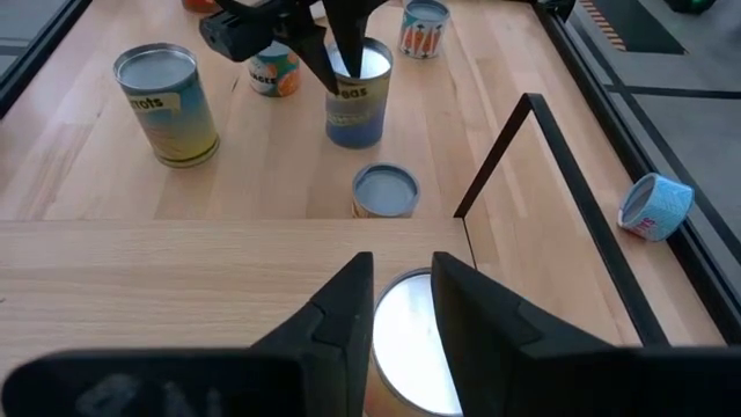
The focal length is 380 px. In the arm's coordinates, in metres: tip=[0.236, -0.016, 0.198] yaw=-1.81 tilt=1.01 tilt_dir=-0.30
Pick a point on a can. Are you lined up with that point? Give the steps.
Can: pixel (155, 71)
Where the gripper would land if lowered straight down: (377, 344)
Error right in the picture: about -0.189 m
Error up in the picture: about 0.241 m
Picture right, in the arm's axes = (cos(yaw), sin(yaw)) = (cos(-1.81), sin(-1.81)) = (-0.237, -0.972)
Picture up, in the arm's axes = (-sin(yaw), cos(yaw)) = (0.972, -0.237)
Move = error right * picture right + error up * picture up = -0.189 * (-0.237, -0.972) + 0.241 * (0.972, -0.237) = (0.279, 0.127) m
Target = tip + move = (0.236, -0.016) + (0.279, 0.127) = (0.515, 0.111) m
Distance to move = sqrt(0.279^2 + 0.127^2) = 0.307 m
Lined up (within 0.02 m)? 0.307 >= 0.02, so no
